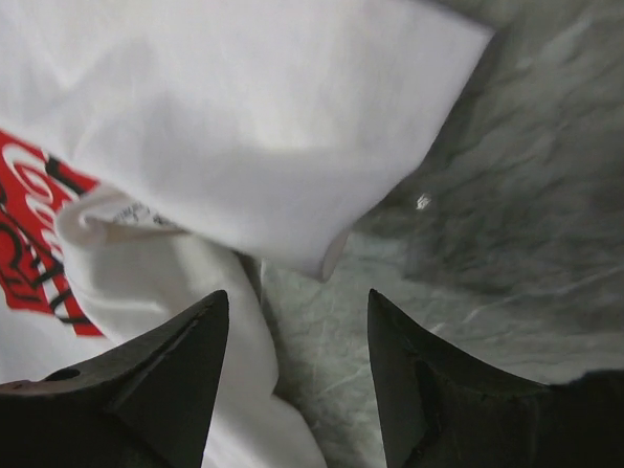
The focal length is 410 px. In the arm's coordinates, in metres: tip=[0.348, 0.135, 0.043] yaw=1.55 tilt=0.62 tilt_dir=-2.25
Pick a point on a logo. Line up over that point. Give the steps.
Logo: pixel (20, 185)
Spot straight below the gripper: (335, 262)
Error right in the image ≈ -0.225 m
Error up in the image ≈ -0.004 m
Image right, in the arm's axes = (cos(yaw), sin(yaw)) = (cos(1.55), sin(1.55)) = (0.021, 1.000)
Image up, in the arm's axes = (-sin(yaw), cos(yaw)) = (-1.000, 0.021)
Move = error right × image right + error up × image up = -0.225 × (0.021, 1.000) + (-0.004) × (-1.000, 0.021) = (-0.001, -0.225) m
New position = tip + move = (0.348, 0.135) + (-0.001, -0.225) = (0.347, -0.090) m
Length of the move = √((-0.001)² + (-0.225)²) = 0.225 m
Lined up before the move (within 0.02 m)? 0.225 ≥ 0.02, so no
